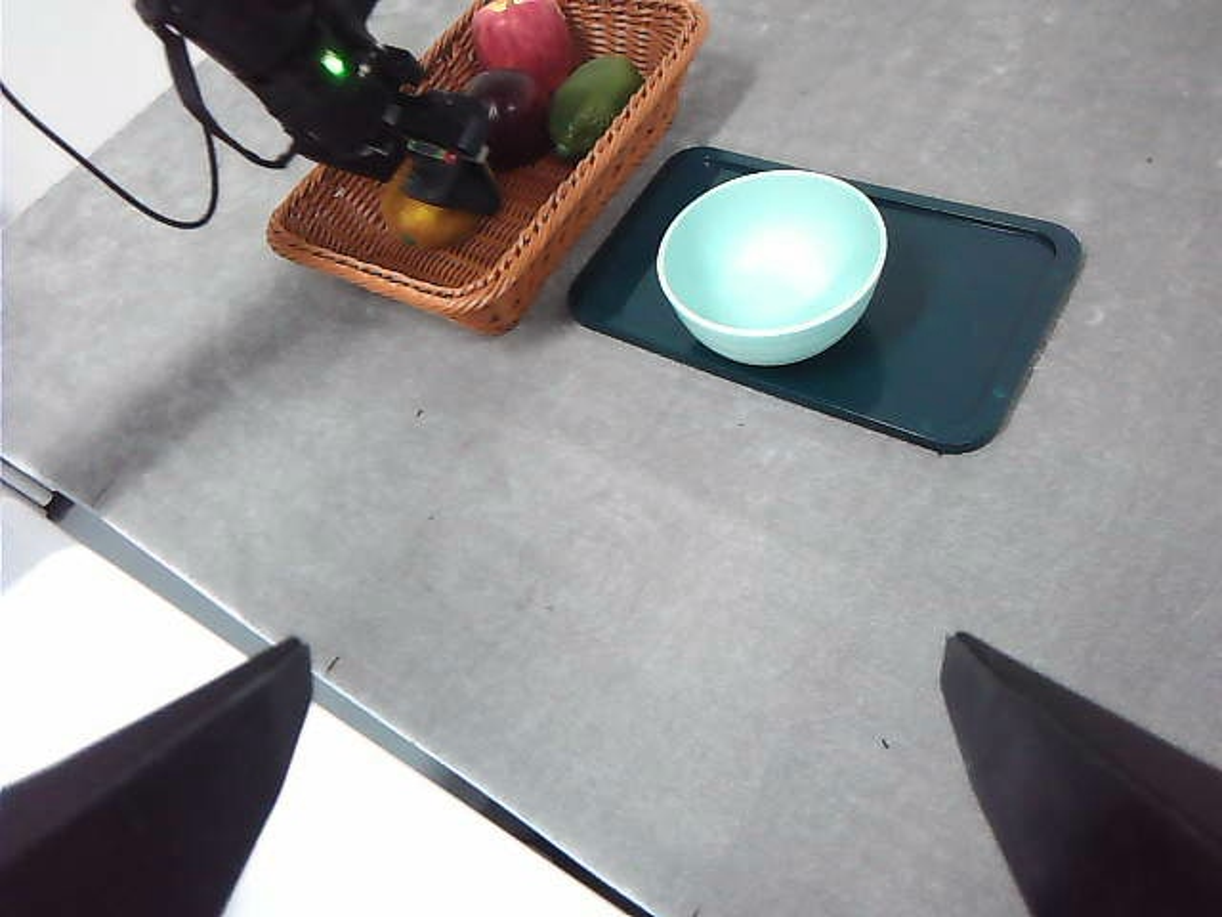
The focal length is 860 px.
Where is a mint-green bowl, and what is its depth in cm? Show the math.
Location: (772, 262)
Opposite edges: (696, 340), (850, 186)
Apparent size = sqrt((850 - 696)^2 + (340 - 186)^2) = 218 px
Real size ≈ 12.0 cm
Distance = focal length * real size / apparent size = 860 * 12.0 / 218 = 47.3 cm
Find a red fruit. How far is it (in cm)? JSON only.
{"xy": [518, 37], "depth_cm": 59.1}
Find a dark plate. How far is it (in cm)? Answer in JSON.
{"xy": [955, 362], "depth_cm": 45.8}
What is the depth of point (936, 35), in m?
0.607
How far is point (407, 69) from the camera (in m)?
0.483
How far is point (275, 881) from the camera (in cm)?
39.1
